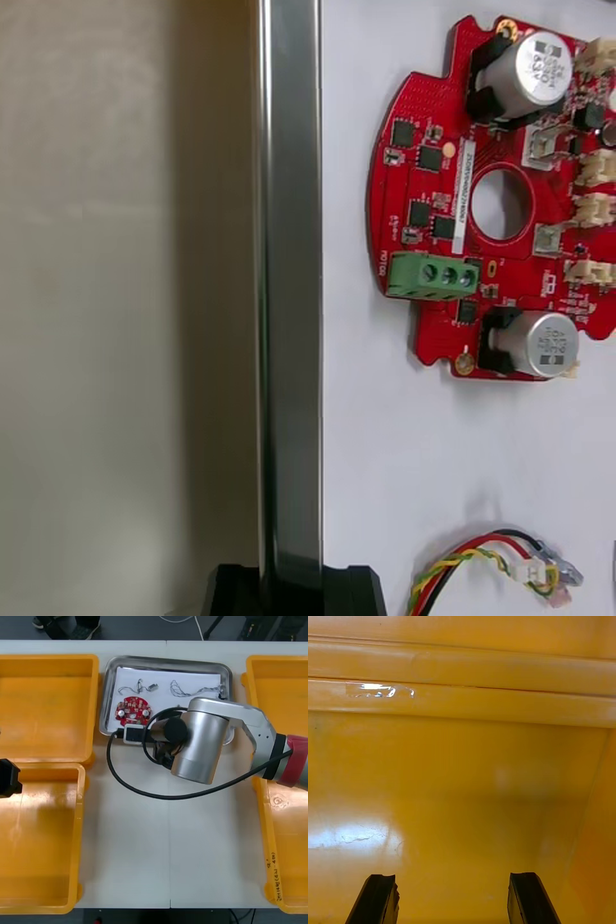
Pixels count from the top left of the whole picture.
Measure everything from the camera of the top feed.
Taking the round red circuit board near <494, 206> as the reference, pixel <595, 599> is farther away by 32 mm.
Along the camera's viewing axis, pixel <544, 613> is 181 mm out.
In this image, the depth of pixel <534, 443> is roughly 173 mm.
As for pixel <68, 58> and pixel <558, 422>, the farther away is pixel <558, 422>.
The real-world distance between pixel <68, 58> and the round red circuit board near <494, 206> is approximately 121 mm.
